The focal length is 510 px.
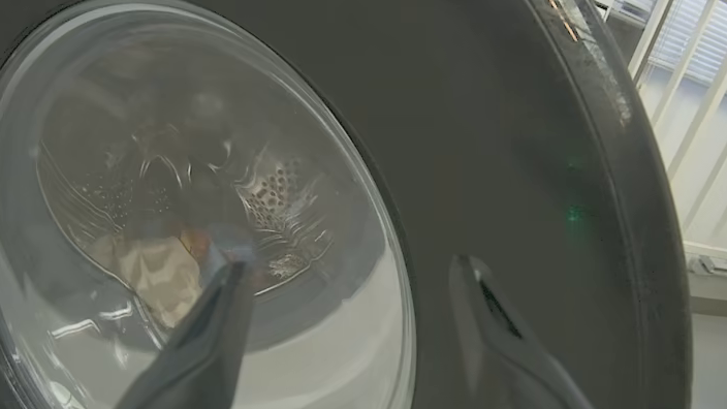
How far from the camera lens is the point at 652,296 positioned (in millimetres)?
141

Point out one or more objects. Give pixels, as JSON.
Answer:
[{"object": "door", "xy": [491, 133]}]

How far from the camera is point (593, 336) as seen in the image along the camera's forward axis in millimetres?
150

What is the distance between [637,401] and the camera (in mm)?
149

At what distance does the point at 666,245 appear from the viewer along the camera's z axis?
13.9 cm

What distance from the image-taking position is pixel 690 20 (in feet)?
3.912

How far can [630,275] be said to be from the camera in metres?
0.140
